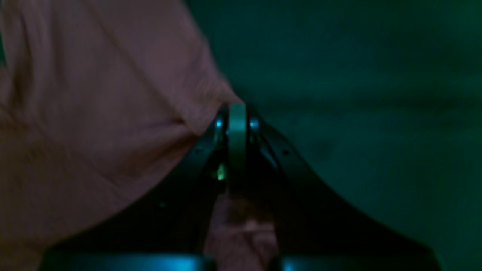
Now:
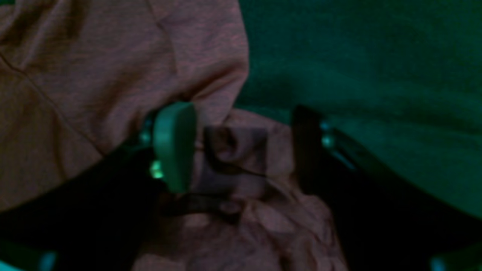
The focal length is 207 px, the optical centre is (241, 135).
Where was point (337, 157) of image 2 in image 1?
[261, 152]
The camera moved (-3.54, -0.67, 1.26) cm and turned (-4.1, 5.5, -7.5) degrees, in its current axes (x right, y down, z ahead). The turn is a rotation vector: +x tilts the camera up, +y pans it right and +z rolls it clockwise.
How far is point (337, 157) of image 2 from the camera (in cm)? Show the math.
Match in image 1: (261, 152)
Lens distortion: small
Without the rotation = (261, 152) rotated by (4.1, -5.5, 7.5) degrees = (240, 138)
Parallax in x = 240 - 337 = -97 px
Pixels from centre = 240 - 241 = -1 px
Depth = (focal length * move right - pixels from centre * move ahead) / parallax = (207 * (-3.54) - (-1) * 1.26) / (-97) = (-732.78 - (-1.26)) / (-97) = -731.52 / (-97) = 7.5 cm
